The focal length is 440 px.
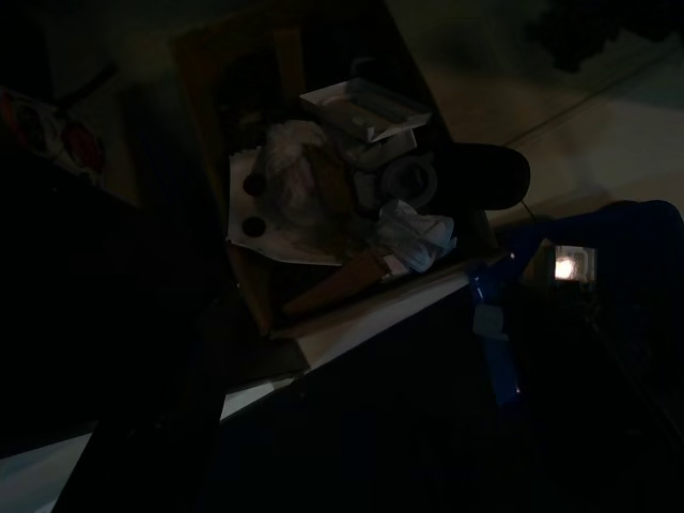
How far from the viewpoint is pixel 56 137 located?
68.3 centimetres

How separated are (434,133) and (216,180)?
28.7cm

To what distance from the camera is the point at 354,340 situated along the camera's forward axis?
69.0cm

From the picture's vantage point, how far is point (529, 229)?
0.658 metres

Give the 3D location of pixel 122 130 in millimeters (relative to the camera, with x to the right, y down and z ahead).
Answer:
(-411, -239, 804)

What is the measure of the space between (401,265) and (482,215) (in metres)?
0.114

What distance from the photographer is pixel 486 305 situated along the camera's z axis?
24.94 inches

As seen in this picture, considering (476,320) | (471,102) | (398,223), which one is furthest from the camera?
(471,102)

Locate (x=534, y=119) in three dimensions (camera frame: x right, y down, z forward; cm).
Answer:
(32.0, -23.5, 72.5)

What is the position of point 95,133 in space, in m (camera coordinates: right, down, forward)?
(-0.462, -0.236, 0.807)

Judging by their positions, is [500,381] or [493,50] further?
[493,50]

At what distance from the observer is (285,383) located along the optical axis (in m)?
0.689

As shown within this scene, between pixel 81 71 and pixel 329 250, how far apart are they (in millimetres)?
672

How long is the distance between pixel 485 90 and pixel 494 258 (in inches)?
15.94

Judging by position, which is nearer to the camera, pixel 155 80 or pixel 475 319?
pixel 475 319

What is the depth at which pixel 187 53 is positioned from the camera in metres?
0.629

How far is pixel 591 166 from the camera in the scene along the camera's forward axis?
0.693 m

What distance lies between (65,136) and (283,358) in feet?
1.664

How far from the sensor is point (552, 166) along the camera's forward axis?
2.307 ft

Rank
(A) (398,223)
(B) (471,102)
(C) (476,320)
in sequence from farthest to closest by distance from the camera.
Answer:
(B) (471,102) → (C) (476,320) → (A) (398,223)

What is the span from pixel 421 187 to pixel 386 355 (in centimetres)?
28.5

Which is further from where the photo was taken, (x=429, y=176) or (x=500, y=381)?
(x=500, y=381)

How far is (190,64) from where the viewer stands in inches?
25.10
